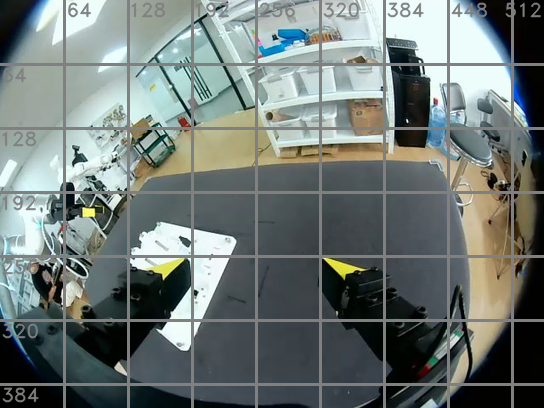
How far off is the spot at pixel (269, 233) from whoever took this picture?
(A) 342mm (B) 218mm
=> A
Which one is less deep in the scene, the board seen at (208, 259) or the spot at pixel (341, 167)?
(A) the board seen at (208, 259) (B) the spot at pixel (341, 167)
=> A
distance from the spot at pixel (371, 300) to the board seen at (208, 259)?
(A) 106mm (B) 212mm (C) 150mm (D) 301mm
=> D
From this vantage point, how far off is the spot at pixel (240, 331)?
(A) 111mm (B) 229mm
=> B
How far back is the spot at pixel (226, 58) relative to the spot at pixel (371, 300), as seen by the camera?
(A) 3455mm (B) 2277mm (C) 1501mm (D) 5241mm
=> B
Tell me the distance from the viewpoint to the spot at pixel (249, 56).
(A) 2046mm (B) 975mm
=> A
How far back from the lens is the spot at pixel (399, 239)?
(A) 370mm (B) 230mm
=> B
